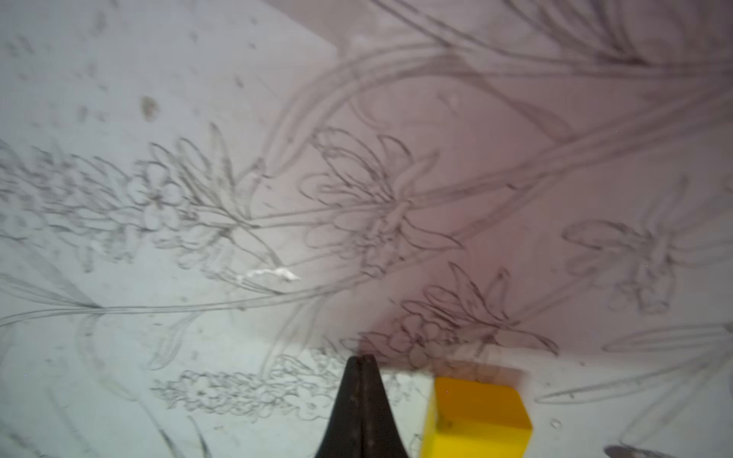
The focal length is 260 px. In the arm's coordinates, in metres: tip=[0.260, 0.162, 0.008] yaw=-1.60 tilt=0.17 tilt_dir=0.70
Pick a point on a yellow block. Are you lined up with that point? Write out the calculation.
Yellow block: pixel (475, 415)
Spot straight below the gripper: (364, 359)
Error right in the picture ≈ 0.040 m
Error up in the picture ≈ -0.007 m
Picture right, in the arm's axes = (cos(yaw), sin(yaw)) = (cos(-1.60), sin(-1.60)) = (-0.029, -1.000)
Picture up, in the arm's axes = (-sin(yaw), cos(yaw)) = (1.000, -0.029)
Move = error right × picture right + error up × picture up = 0.040 × (-0.029, -1.000) + (-0.007) × (1.000, -0.029) = (-0.008, -0.040) m
New position = tip + move = (0.260, 0.162) + (-0.008, -0.040) = (0.252, 0.122) m
Distance to move = √((-0.008)² + (-0.040)²) = 0.041 m
Lined up (within 0.02 m)? 0.041 ≥ 0.02, so no
